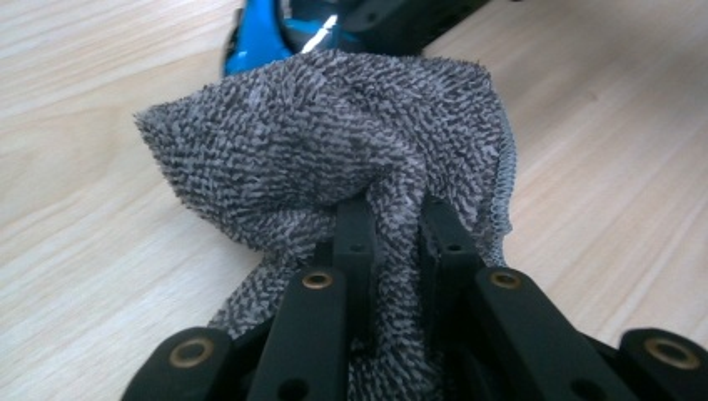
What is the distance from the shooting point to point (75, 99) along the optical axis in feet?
0.427

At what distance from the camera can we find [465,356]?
72 millimetres

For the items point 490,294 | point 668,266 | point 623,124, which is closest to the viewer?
point 490,294

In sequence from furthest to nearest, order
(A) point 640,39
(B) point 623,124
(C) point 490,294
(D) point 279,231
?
(A) point 640,39, (B) point 623,124, (D) point 279,231, (C) point 490,294

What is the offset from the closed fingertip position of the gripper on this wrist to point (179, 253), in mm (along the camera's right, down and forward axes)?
(-67, 10, 5)

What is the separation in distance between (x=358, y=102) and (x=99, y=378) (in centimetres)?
10.8

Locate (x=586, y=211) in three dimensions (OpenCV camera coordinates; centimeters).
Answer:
(9.4, 0.4, 14.6)

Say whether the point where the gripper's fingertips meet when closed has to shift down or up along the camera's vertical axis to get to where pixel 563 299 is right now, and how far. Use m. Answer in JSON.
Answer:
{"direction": "down", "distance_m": 0.029}

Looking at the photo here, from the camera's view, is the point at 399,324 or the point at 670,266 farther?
the point at 670,266

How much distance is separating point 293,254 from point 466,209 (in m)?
0.045

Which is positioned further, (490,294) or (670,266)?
(670,266)

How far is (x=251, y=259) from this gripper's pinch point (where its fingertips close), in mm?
47

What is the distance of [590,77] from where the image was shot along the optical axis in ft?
0.559

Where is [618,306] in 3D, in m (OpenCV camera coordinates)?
(0.099, 0.040, 0.135)

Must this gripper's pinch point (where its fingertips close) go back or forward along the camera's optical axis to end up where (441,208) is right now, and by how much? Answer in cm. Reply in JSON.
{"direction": "back", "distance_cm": 2.7}

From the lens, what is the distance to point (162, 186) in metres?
0.125

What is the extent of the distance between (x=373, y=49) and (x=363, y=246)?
73mm

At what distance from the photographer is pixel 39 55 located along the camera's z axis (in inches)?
5.26

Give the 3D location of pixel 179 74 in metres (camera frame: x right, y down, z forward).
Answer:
(-0.068, -0.049, 0.140)

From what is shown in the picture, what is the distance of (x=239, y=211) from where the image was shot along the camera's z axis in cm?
8.3

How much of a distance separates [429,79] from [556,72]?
0.110 meters

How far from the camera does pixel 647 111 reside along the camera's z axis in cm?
16.9

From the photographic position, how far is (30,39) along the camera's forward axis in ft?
0.443

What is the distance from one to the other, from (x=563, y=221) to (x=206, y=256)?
135 millimetres

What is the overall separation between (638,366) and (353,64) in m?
0.080

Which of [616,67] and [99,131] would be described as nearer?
[99,131]

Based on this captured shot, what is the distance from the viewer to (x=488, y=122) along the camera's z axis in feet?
0.319
